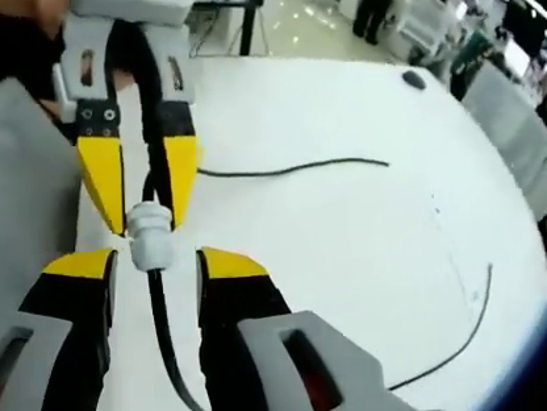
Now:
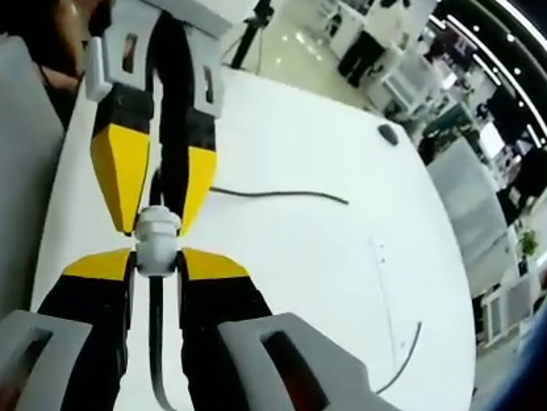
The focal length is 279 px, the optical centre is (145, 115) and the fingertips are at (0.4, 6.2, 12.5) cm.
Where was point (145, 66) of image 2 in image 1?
[104, 76]
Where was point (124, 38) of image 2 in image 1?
[80, 56]
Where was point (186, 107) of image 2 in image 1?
[155, 101]
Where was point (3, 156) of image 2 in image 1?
[25, 189]
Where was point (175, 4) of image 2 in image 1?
[117, 8]
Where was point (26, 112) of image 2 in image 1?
[40, 145]
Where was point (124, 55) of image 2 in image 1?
[82, 72]
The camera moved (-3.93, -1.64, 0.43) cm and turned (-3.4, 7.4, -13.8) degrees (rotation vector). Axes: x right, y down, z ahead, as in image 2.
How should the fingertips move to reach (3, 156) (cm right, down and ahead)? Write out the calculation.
Same point in image 1: (25, 189)
Lens distortion: large, but it mostly cancels out here
Without the rotation = (25, 189) rotated by (3.4, -7.4, 13.8) degrees = (-32, 139)
Disparity in x = -32 − 3 = -35 px
Pixels from centre = -32 − 145 = -177 px
Depth = (focal length × move right − pixels from centre × move ahead) / disparity = (279 × (-3.93) − (-177) × 0.43) / (-35) = (-1096.47 − (-76.11)) / (-35) = -1020.36 / (-35) = 29.2 cm
Right of the camera ≈ -16.5 cm
Down from the camera ≈ 4.6 cm
From the fingertips = (right, down, depth) − fingertips = (-16.5, 4.6, 29.2) − (0.4, 6.2, 12.5) = (-16.9, -1.6, 16.7) cm
Is that point where the fingertips would close? no
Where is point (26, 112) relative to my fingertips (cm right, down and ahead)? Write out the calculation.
Same point in image 1: (40, 145)
Lens distortion: small
Without the rotation = (40, 145) rotated by (3.4, -7.4, 13.8) degrees = (-5, 98)
Disparity in x = -5 − 26 = -31 px
Pixels from centre = -5 − 145 = -150 px
Depth = (focal length × move right − pixels from centre × move ahead) / disparity = (279 × (-3.93) − (-150) × 0.43) / (-31) = (-1096.47 − (-64.5)) / (-31) = -1031.97 / (-31) = 33.3 cm
Right of the camera ≈ -15.0 cm
Down from the camera ≈ -0.4 cm
From the fingertips = (right, down, depth) − fingertips = (-15.0, -0.4, 33.3) − (0.4, 6.2, 12.5) = (-15.4, -6.6, 20.8) cm
Is that point where the fingertips would close? no
